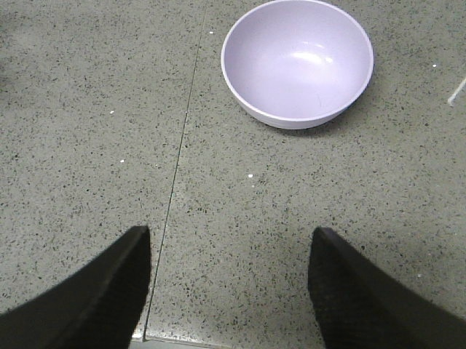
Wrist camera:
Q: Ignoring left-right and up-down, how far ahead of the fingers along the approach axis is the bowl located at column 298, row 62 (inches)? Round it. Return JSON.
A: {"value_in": 11}
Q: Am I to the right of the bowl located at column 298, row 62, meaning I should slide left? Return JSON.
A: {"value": false}
